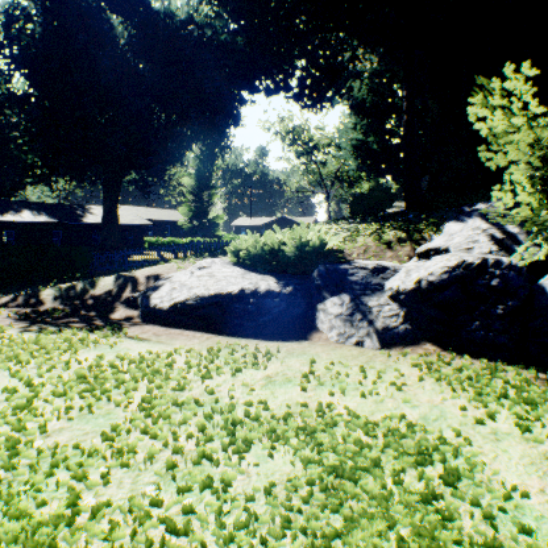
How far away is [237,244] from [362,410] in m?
6.71

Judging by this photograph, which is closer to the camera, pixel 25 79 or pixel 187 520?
pixel 187 520

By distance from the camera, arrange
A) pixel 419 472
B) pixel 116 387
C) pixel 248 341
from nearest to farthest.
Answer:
1. pixel 419 472
2. pixel 116 387
3. pixel 248 341

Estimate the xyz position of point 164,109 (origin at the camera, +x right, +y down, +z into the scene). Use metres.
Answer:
(-10.25, -15.21, 36.78)

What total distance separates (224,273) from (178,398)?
16.3 ft

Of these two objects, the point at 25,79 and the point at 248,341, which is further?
the point at 25,79

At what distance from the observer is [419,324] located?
8570 millimetres

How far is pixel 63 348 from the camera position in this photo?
23.6 feet

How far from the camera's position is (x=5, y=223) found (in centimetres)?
3651

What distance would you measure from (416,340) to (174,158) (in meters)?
43.7

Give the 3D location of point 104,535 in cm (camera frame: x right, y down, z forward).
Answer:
(-118, 178, 301)

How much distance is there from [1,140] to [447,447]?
40.2 m

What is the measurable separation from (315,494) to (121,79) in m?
37.0

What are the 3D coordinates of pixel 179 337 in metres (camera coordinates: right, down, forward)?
(-1.90, 1.23, 8.36)

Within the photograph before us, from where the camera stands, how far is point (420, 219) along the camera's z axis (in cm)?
1257

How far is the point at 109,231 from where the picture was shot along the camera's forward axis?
39784 millimetres

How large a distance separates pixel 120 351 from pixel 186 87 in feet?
98.6

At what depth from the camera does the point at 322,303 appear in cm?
916

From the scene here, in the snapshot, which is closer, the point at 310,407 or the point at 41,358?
the point at 310,407

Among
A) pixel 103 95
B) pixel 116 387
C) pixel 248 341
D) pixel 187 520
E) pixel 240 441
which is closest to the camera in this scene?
pixel 187 520

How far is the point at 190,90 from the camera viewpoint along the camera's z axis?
107 ft

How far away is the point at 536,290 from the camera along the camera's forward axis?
795 centimetres

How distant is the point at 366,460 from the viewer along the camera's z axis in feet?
14.0
